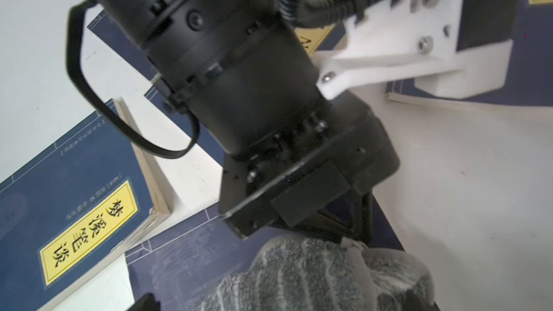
Input: What translation vector, in millimeters, points from the camera to the book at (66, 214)? Axes: x forward, y right, z up.
Output: (237, -180, -47)
Input: From the gripper camera's point of view, where exactly is the yellow title label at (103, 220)? Please answer with x, y, z in millimeters using the axes x forward, y right, z up.
Output: (225, -140, -49)
